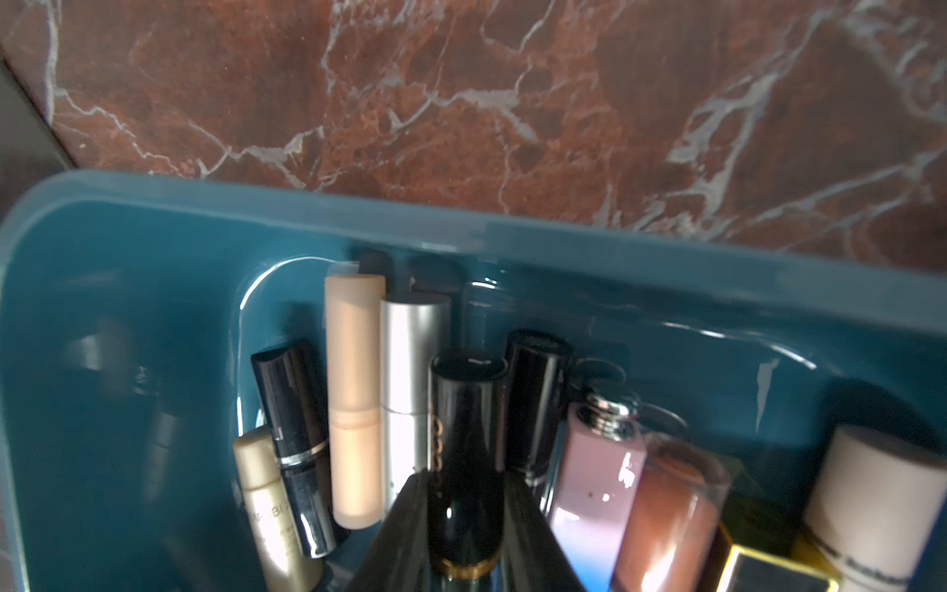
remaining fingertip advance to the teal storage box seen at <163, 276>, in inches? 1.5 inches.
Lateral offset direction of the teal storage box seen at <163, 276> relative to the TCP: left or right? Left.
To get the teal storage box seen at <163, 276> straight ahead of the gripper, up or down in its camera view? Up.
